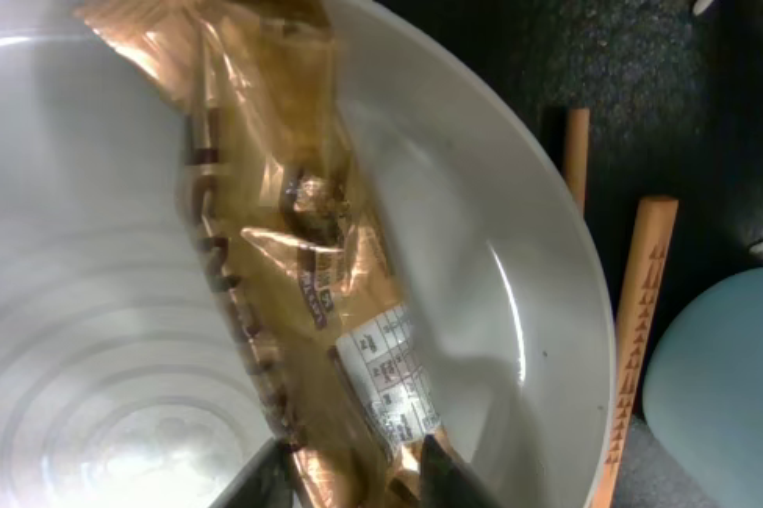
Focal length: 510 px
Which direction should the gripper move sideways to give the plate seen at x=49, y=314 a wide berth?
right
With the plate seen at x=49, y=314 as the goal, is the required motion of the brown-gold wrapper seen at x=315, y=297 to the left or to the right in the image?
left
in this photo, which way does the plate seen at x=49, y=314 have to slide to end up at the small white label seen at x=386, y=372: right or left?
right
